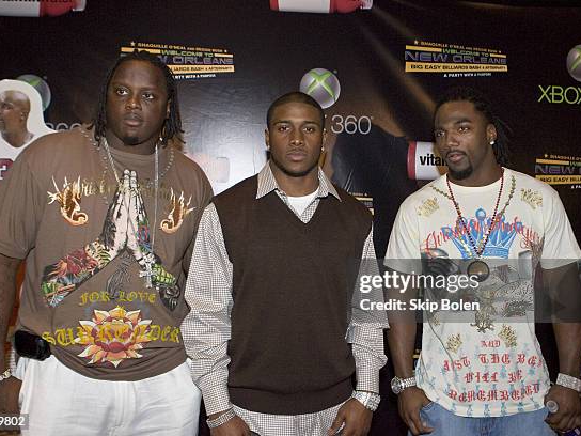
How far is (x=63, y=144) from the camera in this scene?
214 cm

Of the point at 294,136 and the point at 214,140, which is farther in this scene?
the point at 214,140

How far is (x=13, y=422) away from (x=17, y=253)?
21.0 inches

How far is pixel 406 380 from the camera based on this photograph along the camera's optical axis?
2253 millimetres

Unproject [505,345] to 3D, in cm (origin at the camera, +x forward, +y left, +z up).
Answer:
(217, -73, -43)

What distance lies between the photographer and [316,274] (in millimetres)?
2078

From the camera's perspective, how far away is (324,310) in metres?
2.08

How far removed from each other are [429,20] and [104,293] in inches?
88.7

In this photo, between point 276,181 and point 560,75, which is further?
point 560,75

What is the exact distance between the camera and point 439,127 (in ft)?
7.75

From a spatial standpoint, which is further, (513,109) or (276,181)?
(513,109)

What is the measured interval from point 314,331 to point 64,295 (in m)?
0.81

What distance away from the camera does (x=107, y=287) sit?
209cm

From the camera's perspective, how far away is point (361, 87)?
11.0ft

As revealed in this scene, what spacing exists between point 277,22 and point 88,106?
1052 mm

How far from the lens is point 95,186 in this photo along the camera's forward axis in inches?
83.6

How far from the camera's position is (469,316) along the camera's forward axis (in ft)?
7.20

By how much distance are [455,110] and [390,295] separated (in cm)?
71

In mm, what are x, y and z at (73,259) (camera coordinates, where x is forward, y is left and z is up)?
(2072, 703, -133)

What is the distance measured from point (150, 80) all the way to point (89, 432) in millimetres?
1165

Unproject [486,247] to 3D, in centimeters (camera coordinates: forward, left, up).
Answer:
(223, -68, -10)
